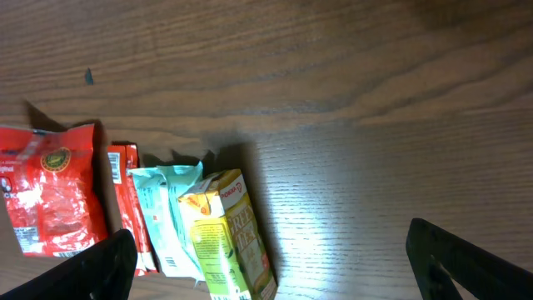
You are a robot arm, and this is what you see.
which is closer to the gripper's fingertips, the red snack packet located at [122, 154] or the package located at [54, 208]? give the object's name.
red snack packet

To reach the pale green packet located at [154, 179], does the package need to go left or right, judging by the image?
right

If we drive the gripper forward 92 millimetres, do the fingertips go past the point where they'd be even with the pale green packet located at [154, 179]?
no

